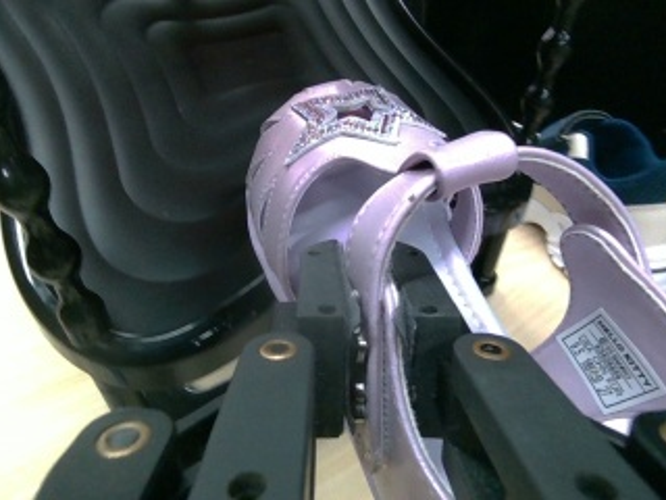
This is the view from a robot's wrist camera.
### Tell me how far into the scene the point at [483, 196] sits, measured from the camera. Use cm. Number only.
24.4

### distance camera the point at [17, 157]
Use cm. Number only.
12.0

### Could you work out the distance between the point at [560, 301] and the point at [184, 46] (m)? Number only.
0.311

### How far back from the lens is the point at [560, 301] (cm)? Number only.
34.0

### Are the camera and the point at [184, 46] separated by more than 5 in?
Yes

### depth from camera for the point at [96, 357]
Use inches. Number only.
6.5

